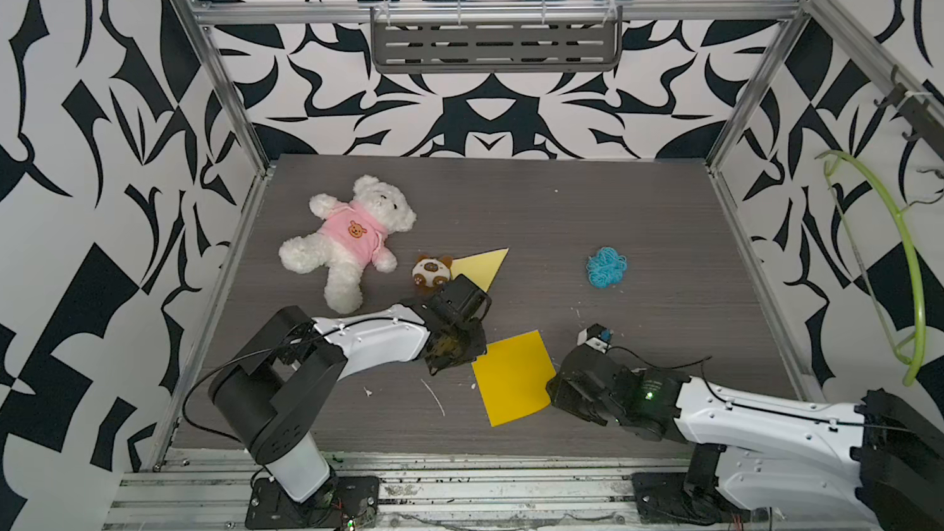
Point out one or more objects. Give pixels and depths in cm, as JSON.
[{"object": "turquoise yarn ball", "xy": [605, 268], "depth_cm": 99.9}]
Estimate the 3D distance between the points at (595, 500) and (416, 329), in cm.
43.5
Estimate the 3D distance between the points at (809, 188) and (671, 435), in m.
0.638
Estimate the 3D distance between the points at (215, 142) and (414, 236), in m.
0.485
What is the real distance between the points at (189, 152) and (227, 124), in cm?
17.5
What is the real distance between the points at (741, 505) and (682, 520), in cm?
14.6
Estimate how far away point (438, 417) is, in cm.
84.3
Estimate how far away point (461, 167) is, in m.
1.251
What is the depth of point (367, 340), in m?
0.541
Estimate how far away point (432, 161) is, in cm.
124.9
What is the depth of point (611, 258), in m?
1.017
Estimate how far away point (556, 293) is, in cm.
100.5
